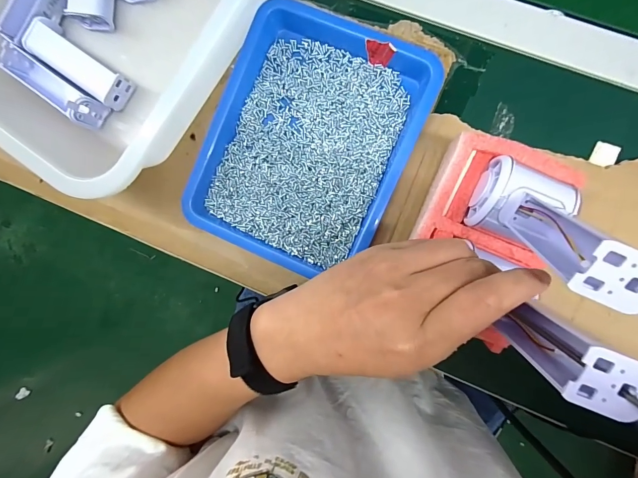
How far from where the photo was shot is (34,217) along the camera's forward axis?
3.782 feet

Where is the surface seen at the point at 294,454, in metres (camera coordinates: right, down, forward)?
(-0.017, 0.149, 0.225)

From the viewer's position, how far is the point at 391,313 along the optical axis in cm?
16.0

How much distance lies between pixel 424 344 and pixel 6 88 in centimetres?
40.8

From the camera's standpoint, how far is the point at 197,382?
242 mm

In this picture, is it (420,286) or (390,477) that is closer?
(420,286)

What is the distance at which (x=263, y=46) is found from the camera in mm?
296

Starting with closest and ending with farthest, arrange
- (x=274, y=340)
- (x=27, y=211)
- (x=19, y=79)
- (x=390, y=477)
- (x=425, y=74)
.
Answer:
(x=274, y=340) < (x=390, y=477) < (x=425, y=74) < (x=19, y=79) < (x=27, y=211)

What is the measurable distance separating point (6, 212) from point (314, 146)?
4.406ft

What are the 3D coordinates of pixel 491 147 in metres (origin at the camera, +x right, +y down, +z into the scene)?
(0.132, -0.070, 0.245)

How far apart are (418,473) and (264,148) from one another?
296mm

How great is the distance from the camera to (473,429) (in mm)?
333

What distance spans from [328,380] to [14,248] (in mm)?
1409

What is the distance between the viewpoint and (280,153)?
0.992 ft

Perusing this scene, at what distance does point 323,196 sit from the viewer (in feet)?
0.977

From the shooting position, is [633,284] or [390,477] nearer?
[633,284]

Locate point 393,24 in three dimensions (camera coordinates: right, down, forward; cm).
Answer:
(7.0, -20.2, 29.8)

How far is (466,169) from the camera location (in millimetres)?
252

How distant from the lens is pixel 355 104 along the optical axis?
0.294 m

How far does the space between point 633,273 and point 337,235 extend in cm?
19.9

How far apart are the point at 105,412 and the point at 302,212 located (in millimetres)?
229

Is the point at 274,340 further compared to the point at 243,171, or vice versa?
the point at 243,171

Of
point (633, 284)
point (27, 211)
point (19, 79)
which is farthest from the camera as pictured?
point (27, 211)
